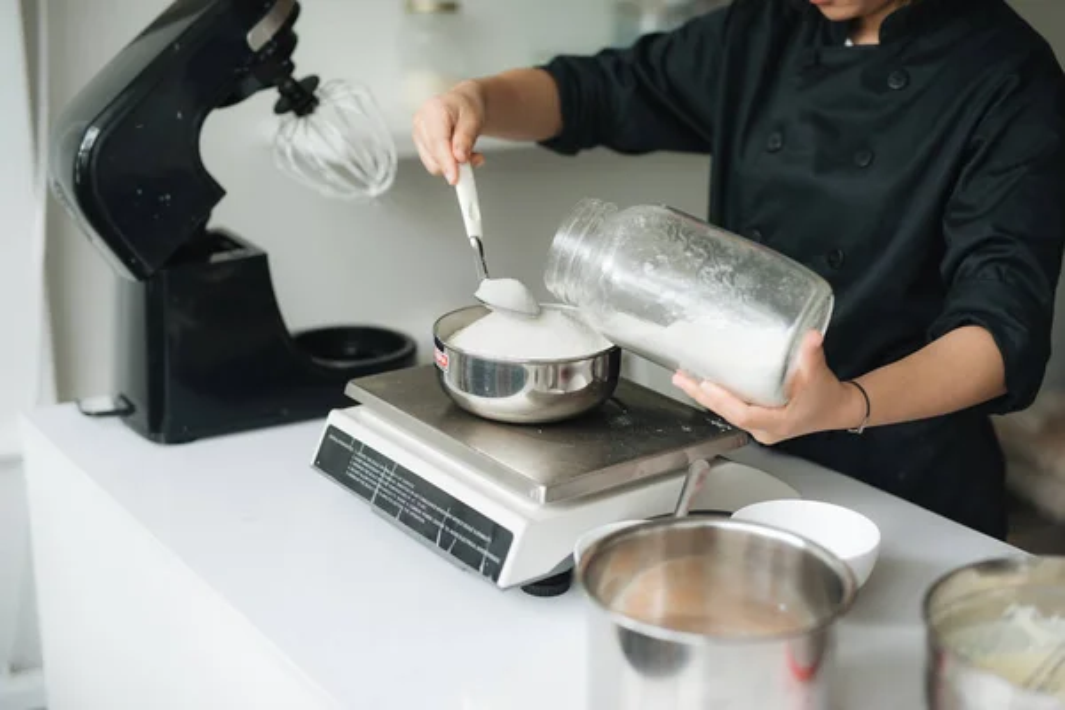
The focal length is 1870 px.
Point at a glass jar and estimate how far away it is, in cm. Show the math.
Position in the image: (687, 295)
Edge pixels: (556, 242), (822, 331)
Size in pixels = sqrt((822 - 556)^2 + (331 - 242)^2) = 280 px
Real size: about 22.1 cm
Distance from the camera = focal length * real size / size in pixels = 1870 * 22.1 / 280 = 147.6 cm
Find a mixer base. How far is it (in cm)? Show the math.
Position in the image: (231, 350)
Edge pixels: (121, 339), (409, 364)
Size in pixels = sqrt((409 - 121)^2 + (364 - 339)^2) = 289 px
Real size: about 28.7 cm
Distance from the camera = focal length * real size / size in pixels = 1870 * 28.7 / 289 = 185.7 cm
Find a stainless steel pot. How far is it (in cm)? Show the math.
Position in the image: (520, 378)
Edge pixels: (437, 362), (613, 393)
Size in pixels = sqrt((613 - 437)^2 + (393 - 362)^2) = 179 px
Real size: about 15.2 cm
Distance from the camera = focal length * real size / size in pixels = 1870 * 15.2 / 179 = 158.8 cm
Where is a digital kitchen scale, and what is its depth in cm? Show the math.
Position in the image: (513, 473)
Edge pixels: (315, 465), (741, 483)
Size in pixels = sqrt((741 - 315)^2 + (483 - 465)^2) = 426 px
Real size: about 35.9 cm
Distance from the camera = focal length * real size / size in pixels = 1870 * 35.9 / 426 = 157.6 cm
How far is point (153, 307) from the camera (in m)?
1.816
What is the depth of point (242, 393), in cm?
187.5
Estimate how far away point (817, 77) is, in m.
1.850
